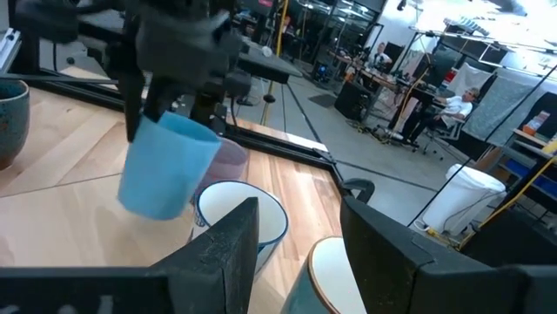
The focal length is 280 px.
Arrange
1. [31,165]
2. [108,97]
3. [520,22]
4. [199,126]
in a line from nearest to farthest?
1. [199,126]
2. [31,165]
3. [108,97]
4. [520,22]

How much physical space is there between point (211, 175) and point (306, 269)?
25.0 centimetres

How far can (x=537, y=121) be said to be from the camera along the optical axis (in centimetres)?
338.9

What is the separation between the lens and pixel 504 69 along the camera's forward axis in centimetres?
449.4

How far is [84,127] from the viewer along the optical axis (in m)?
0.544

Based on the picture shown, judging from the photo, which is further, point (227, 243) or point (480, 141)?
point (480, 141)

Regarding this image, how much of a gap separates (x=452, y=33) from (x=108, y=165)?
5777mm

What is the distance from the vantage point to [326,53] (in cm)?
539.5

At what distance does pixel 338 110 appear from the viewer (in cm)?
517.2

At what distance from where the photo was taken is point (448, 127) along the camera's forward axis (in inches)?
191.19

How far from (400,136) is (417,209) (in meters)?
2.083

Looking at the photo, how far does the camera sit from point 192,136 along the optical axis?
33.4cm

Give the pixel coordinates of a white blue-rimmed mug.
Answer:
(224, 199)

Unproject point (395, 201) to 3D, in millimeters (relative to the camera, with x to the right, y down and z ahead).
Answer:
(1217, 436, 2853)

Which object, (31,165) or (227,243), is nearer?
(227,243)

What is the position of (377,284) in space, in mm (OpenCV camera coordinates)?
(28, 35, 78)

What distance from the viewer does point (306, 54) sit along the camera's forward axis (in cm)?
544.1

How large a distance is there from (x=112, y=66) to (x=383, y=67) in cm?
530.9
